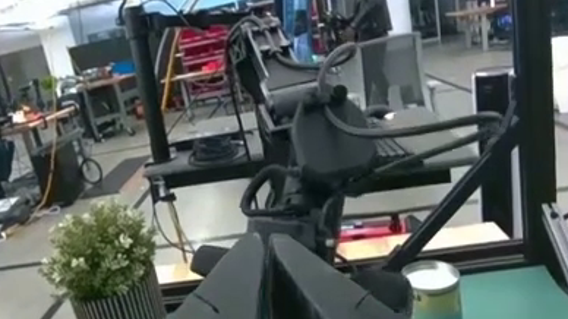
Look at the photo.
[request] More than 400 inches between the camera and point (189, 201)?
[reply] no
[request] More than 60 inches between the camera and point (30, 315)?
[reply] yes
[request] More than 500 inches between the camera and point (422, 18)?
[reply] no
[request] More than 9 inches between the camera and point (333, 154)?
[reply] yes
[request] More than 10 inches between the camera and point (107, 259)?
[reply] yes
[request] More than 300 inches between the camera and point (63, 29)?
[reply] no
